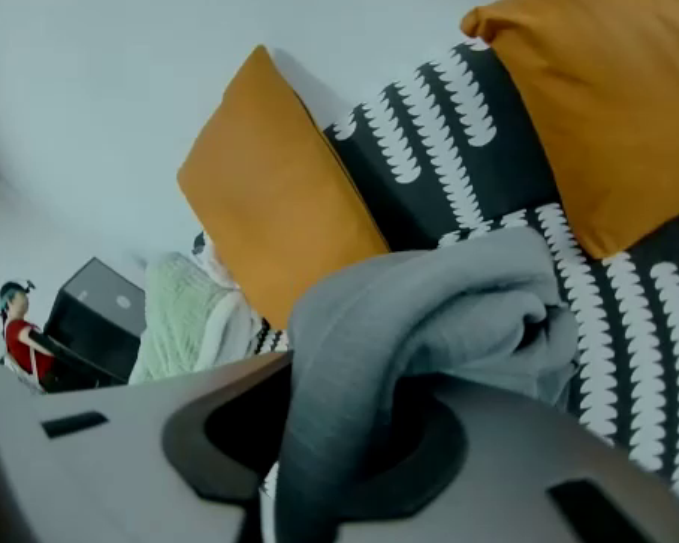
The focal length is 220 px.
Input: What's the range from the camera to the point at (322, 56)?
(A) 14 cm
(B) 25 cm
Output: (B)
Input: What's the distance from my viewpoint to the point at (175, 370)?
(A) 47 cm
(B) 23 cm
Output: (A)
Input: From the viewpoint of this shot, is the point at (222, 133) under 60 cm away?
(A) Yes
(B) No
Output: (A)
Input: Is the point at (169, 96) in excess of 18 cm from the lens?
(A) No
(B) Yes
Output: (B)
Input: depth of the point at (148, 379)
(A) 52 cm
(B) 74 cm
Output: (A)
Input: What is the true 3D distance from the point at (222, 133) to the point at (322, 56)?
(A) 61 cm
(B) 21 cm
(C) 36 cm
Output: (B)
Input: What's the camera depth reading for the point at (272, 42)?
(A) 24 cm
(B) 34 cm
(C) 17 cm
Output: (A)
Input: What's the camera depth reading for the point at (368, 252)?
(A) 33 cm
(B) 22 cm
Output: (A)
